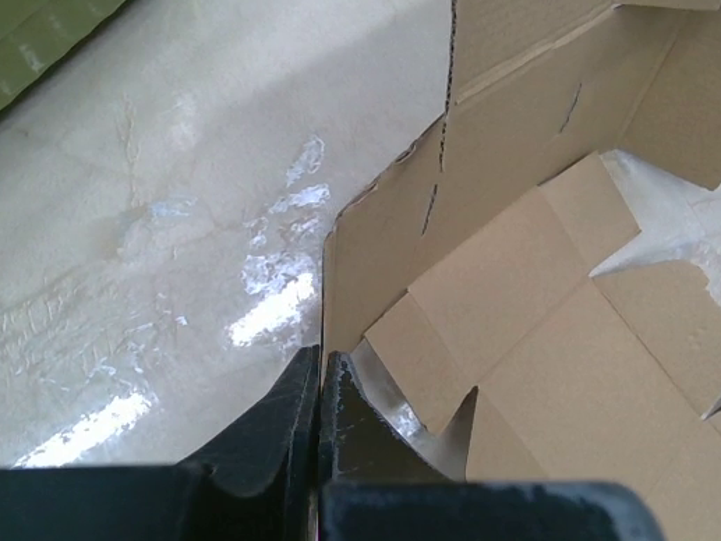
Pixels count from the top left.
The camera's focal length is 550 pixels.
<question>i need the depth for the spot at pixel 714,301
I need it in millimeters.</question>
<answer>312 mm.</answer>
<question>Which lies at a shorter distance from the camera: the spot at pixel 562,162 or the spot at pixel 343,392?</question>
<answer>The spot at pixel 343,392.</answer>
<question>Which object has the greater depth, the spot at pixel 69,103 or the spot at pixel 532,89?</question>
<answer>The spot at pixel 69,103.</answer>
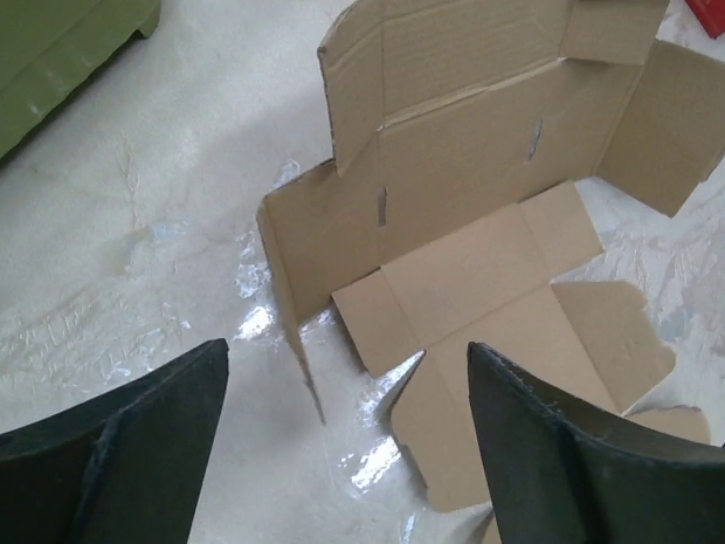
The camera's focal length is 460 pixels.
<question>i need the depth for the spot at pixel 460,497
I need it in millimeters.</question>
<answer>266 mm.</answer>
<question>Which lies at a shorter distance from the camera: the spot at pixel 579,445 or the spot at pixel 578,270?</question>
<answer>The spot at pixel 579,445.</answer>
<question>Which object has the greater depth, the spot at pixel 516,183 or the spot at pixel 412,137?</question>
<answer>The spot at pixel 516,183.</answer>
